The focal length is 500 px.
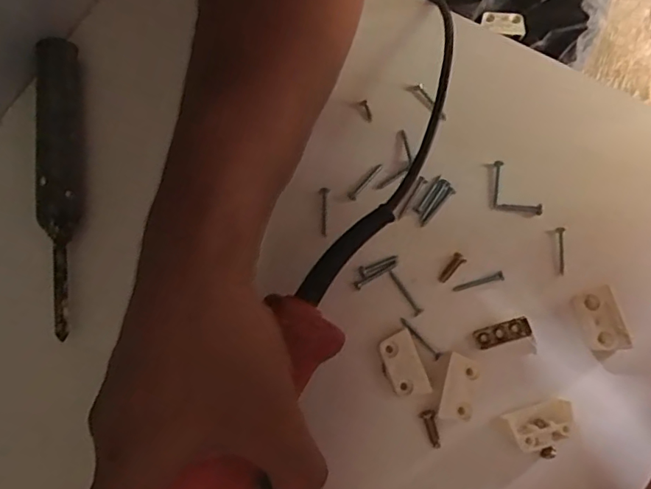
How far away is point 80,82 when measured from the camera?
0.327 meters

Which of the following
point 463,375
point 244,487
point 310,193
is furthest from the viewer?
point 310,193

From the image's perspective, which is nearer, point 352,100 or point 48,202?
point 48,202

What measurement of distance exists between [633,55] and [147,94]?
45.8 centimetres

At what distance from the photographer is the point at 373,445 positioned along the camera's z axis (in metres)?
0.292

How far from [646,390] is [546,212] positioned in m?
0.119

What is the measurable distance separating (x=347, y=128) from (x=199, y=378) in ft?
0.660

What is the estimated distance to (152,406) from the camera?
0.660 feet

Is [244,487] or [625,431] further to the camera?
[625,431]

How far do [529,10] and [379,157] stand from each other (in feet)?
0.754

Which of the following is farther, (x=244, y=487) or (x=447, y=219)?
(x=447, y=219)

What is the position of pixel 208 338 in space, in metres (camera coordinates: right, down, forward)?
(-0.047, 0.038, 0.203)

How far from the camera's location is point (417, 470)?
0.290 meters

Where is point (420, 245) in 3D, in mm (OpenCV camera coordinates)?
(61, 1, 321)

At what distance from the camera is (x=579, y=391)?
30.4 cm

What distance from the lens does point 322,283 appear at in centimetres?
26.7

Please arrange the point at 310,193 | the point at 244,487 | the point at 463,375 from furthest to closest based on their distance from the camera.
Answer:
1. the point at 310,193
2. the point at 463,375
3. the point at 244,487

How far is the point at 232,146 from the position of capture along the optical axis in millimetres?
222

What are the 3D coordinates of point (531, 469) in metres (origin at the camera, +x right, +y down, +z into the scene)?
(0.118, 0.129, 0.293)

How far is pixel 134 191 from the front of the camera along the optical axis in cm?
33.7

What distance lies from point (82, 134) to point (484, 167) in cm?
26.4

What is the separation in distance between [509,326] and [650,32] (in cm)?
38.6

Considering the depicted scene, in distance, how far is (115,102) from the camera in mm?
339
